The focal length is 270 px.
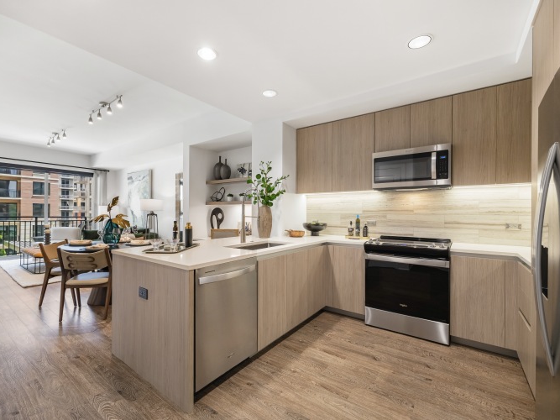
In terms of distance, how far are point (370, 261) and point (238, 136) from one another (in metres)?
2.68

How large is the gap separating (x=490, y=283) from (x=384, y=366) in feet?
3.70

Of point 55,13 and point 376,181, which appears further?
point 376,181

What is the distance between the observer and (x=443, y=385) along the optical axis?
1920 mm

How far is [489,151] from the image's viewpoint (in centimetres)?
258

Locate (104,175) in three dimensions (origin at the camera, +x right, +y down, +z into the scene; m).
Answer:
(-5.24, -1.04, 8.04)

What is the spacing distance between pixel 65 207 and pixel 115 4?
788cm

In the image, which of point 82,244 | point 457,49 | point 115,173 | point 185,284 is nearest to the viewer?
point 185,284

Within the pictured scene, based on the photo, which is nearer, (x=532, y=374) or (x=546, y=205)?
(x=546, y=205)

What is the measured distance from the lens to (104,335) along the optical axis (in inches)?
101

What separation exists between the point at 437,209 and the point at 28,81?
16.7ft

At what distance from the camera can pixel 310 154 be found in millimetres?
3715

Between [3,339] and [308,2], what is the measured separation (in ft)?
12.2

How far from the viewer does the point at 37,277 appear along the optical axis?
15.5ft

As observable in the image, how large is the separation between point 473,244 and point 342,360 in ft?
5.92

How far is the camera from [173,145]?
17.5 ft

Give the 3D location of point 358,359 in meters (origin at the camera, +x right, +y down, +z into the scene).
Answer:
(0.63, 1.20, 2.23)

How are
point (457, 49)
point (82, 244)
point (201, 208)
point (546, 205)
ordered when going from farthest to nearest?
point (201, 208), point (82, 244), point (457, 49), point (546, 205)

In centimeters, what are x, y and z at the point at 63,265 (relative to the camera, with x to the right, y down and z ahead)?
(-235, 60, 290)

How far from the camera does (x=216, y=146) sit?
4.79 metres

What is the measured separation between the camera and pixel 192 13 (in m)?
1.73

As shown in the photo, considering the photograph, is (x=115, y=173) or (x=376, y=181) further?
(x=115, y=173)

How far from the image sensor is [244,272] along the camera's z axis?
200 centimetres
